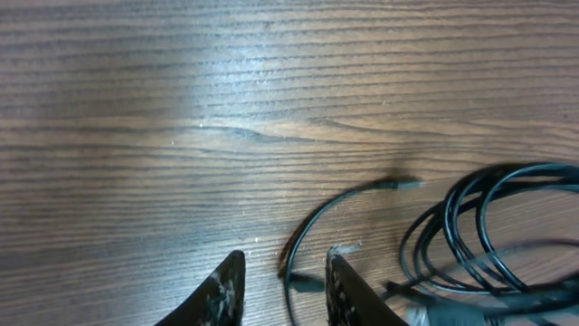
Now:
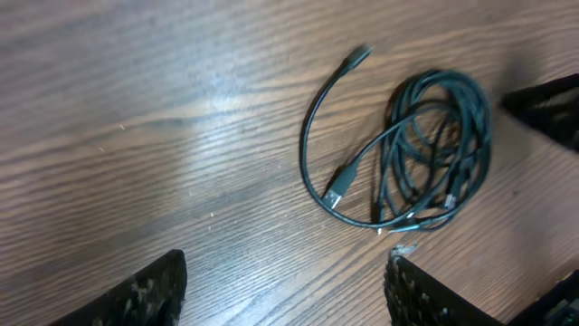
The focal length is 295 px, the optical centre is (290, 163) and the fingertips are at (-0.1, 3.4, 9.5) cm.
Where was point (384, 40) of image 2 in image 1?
[469, 110]
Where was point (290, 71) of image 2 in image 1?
[378, 116]
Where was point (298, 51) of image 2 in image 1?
[392, 98]
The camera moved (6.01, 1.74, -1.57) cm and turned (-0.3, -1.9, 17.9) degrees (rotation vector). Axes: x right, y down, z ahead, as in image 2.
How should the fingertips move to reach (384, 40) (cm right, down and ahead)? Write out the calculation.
Same point in image 1: (469, 110)
Lens distortion: small
Corrected for the turn = (469, 110) rotated by (0.3, 1.9, -17.9) degrees = (457, 52)
Shift in x = 457 - 384 = 73 px
Pixels from centre = 457 - 290 = 167 px
Depth = (focal length * move right - pixels from centre * move ahead) / shift = (295 * 6.01 - 167 * (-1.57)) / 73 = (1772.95 - (-262.19)) / 73 = 2035.14 / 73 = 27.9 cm
Right of the camera = (x - centre x) * depth / focal length = (384 - 290) * 27.9 / 295 = 8.9 cm
Down from the camera = (y - centre y) * depth / focal length = (40 - 163) * 27.9 / 295 = -11.6 cm
Offset = (right, down, depth) - fingertips = (8.9, -11.6, 27.9) - (-0.1, 3.4, 9.5) = (9.0, -15.0, 18.4) cm
If I closed now, would that point be between the fingertips? no
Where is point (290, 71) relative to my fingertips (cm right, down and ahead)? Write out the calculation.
Same point in image 1: (378, 116)
Lens distortion: small
Corrected for the turn = (378, 116) rotated by (0.3, 1.9, -17.9) degrees = (369, 87)
Shift in x = 369 - 290 = 79 px
Pixels from centre = 369 - 290 = 79 px
Depth = (focal length * move right - pixels from centre * move ahead) / shift = (295 * 6.01 - 79 * (-1.57)) / 79 = (1772.95 - (-124.03)) / 79 = 1896.98 / 79 = 24.0 cm
Right of the camera = (x - centre x) * depth / focal length = (290 - 290) * 24.0 / 295 = 0.0 cm
Down from the camera = (y - centre y) * depth / focal length = (71 - 163) * 24.0 / 295 = -7.5 cm
Offset = (right, down, depth) - fingertips = (0.0, -7.5, 24.0) - (-0.1, 3.4, 9.5) = (0.1, -10.9, 14.5) cm
If I closed now, would that point be between the fingertips? no
